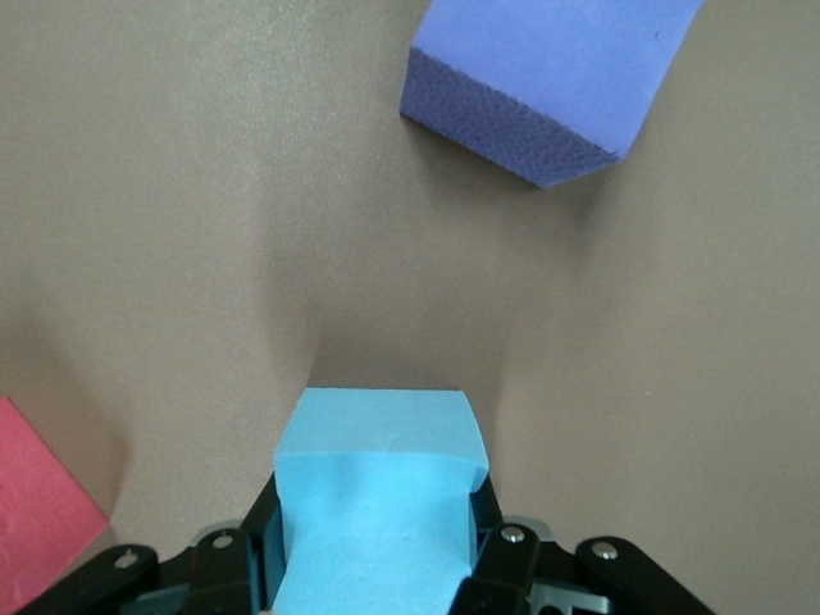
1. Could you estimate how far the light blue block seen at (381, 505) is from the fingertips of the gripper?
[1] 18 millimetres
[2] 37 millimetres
[2] 37 millimetres
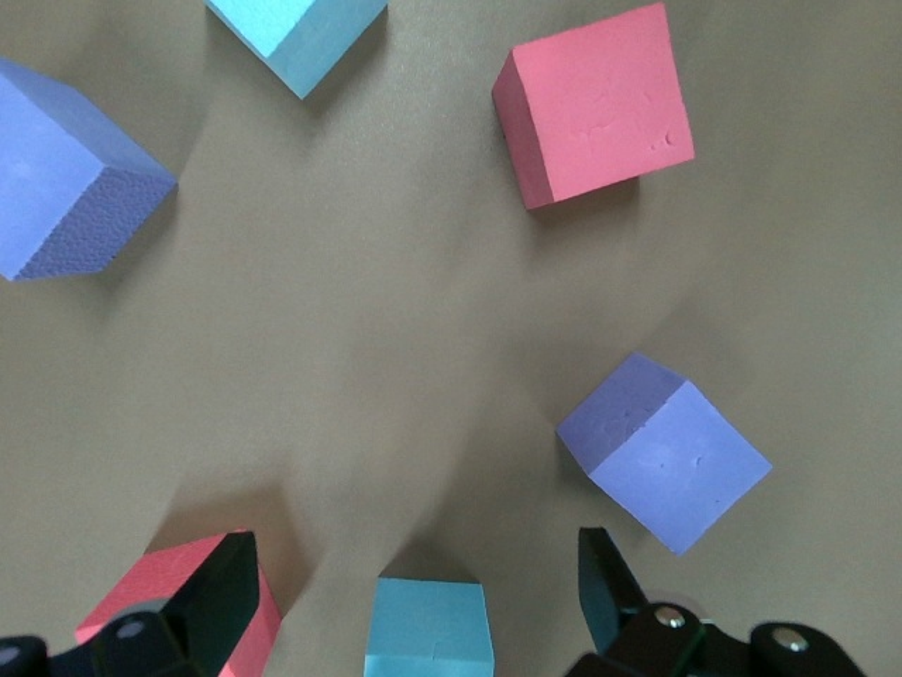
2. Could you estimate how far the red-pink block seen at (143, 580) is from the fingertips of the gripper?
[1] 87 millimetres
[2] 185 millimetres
[2] 185 millimetres
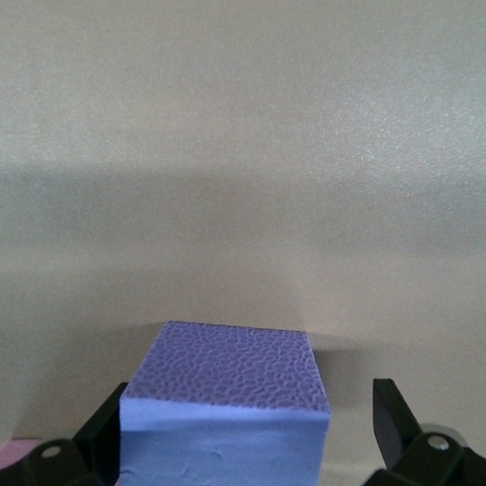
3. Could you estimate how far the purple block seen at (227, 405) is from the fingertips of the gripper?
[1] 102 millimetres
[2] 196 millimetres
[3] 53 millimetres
[3] 53 millimetres
